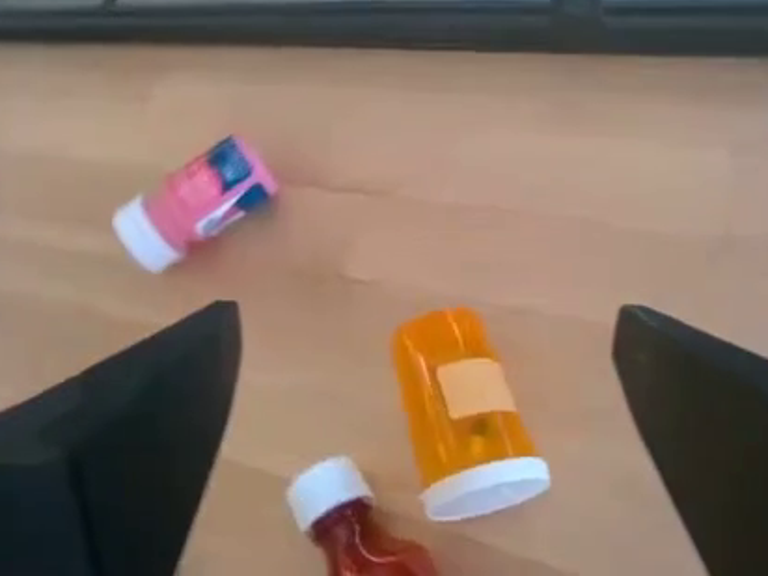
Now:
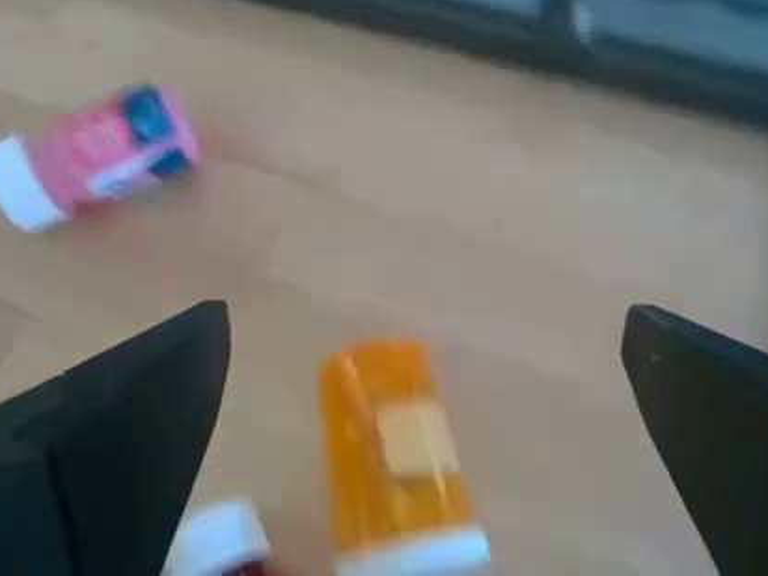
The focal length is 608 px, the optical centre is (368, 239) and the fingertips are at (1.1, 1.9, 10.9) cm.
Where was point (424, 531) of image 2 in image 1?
[491, 463]
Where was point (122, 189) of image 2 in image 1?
[219, 226]
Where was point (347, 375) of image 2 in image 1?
[408, 346]
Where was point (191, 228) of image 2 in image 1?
[280, 249]
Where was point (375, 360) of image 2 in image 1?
[431, 331]
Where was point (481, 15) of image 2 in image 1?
[497, 15]
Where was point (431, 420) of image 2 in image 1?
[486, 374]
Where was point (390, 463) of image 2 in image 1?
[450, 411]
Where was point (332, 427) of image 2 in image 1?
[406, 391]
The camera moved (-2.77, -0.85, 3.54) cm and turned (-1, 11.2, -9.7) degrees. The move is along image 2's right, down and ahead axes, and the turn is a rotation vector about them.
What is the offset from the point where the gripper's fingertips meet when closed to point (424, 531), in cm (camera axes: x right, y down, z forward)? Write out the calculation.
Match in image 1: (491, 463)
Lens distortion: small
Without the rotation = (491, 463) rotated by (1, -11.2, 9.7) degrees = (333, 455)
Disparity in x = 333 - 424 = -91 px
Pixels from centre = 333 - 368 = -35 px
Depth = (focal length × move right - pixels from centre × move ahead) / disparity = (608 × (-2.77) - (-35) × 3.54) / (-91) = (-1684.16 - (-123.9)) / (-91) = -1560.26 / (-91) = 17.1 cm
Right of the camera = (x - centre x) × depth / focal length = (424 - 368) × 17.1 / 608 = 1.6 cm
Down from the camera = (y - centre y) × depth / focal length = (531 - 239) × 17.1 / 608 = 8.2 cm
Offset = (right, down, depth) - fingertips = (1.6, 8.2, 17.1) - (1.1, 1.9, 10.9) = (0.5, 6.3, 6.2) cm
Is that point where the fingertips would close? no
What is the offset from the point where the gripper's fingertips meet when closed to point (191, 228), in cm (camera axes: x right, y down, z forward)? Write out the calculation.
Match in image 1: (280, 249)
Lens distortion: small
Without the rotation = (280, 249) rotated by (1, -11.2, 9.7) degrees = (155, 213)
Disparity in x = 155 - 191 = -36 px
Pixels from centre = 155 - 368 = -213 px
Depth = (focal length × move right - pixels from centre × move ahead) / disparity = (608 × (-2.77) - (-213) × 3.54) / (-36) = (-1684.16 - (-754.02)) / (-36) = -930.14 / (-36) = 25.8 cm
Right of the camera = (x - centre x) × depth / focal length = (191 - 368) × 25.8 / 608 = -7.5 cm
Down from the camera = (y - centre y) × depth / focal length = (228 - 239) × 25.8 / 608 = -0.5 cm
Offset = (right, down, depth) - fingertips = (-7.5, -0.5, 25.8) - (1.1, 1.9, 10.9) = (-8.6, -2.4, 14.9) cm
Is that point where the fingertips would close? no
